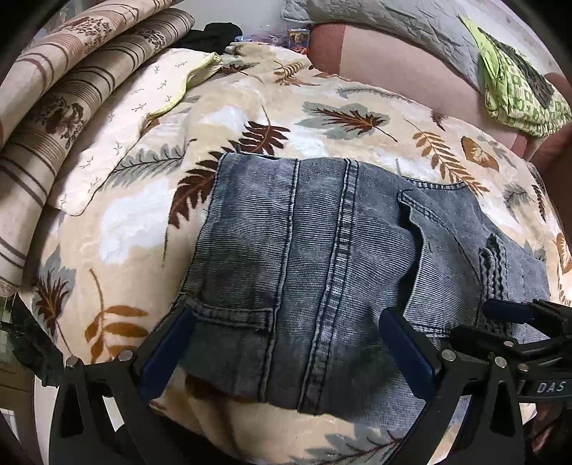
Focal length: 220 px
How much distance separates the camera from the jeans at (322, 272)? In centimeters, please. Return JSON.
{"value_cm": 12.1}
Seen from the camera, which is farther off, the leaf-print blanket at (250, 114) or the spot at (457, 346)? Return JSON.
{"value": "leaf-print blanket at (250, 114)"}
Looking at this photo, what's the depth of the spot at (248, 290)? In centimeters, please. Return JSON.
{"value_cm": 12.2}
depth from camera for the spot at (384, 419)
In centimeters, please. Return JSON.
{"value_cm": 8.0}
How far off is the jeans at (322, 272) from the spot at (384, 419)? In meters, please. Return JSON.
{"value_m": 0.093}
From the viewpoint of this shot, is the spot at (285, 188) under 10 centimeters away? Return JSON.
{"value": false}
